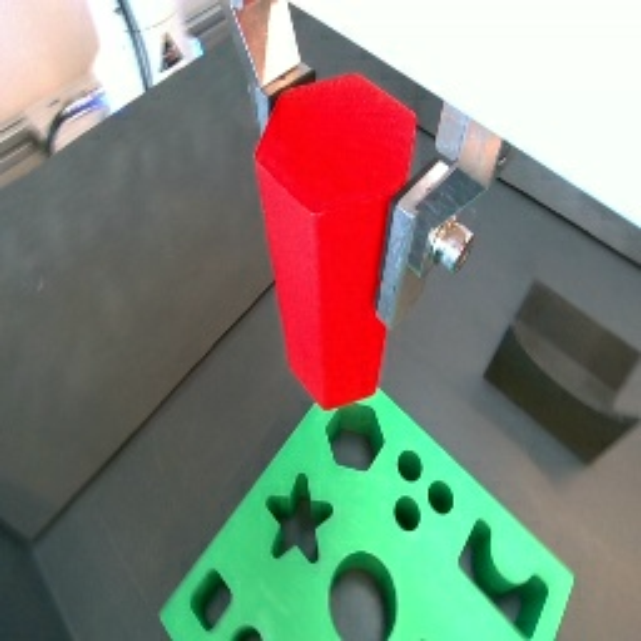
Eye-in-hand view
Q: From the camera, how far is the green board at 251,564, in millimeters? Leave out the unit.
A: 304
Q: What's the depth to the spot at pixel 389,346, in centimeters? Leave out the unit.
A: 44.9
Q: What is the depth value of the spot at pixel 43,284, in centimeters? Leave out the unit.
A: 35.4
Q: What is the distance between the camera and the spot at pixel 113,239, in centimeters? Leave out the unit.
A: 38.3
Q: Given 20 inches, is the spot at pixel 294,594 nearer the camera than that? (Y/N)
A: Y
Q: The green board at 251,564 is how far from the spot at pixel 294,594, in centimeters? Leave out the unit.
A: 3.7
